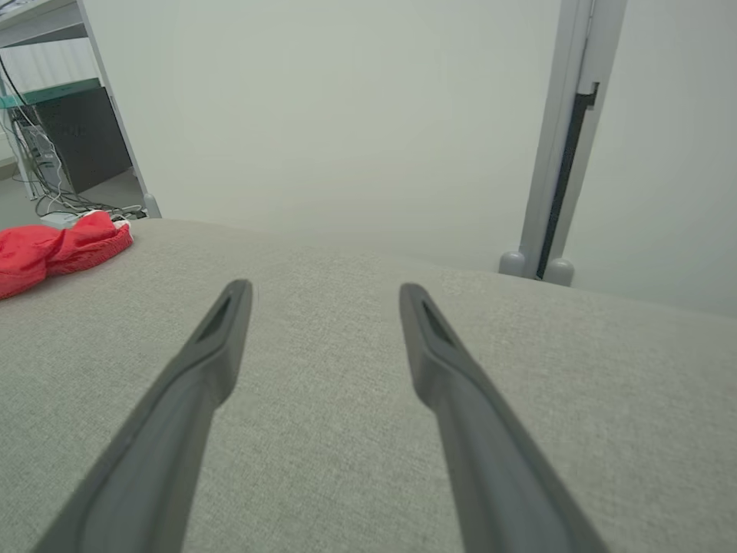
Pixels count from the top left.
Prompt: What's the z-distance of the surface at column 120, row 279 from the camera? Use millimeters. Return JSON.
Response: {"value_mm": 392}

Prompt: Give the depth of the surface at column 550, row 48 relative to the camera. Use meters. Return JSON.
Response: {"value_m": 0.495}

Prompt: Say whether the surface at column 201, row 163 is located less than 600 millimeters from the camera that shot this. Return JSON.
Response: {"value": false}

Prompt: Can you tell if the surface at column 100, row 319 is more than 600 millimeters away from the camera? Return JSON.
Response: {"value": false}

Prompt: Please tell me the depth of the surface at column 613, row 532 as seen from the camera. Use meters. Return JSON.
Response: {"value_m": 0.181}

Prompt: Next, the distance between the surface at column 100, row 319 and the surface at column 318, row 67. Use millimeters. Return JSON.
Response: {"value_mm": 531}

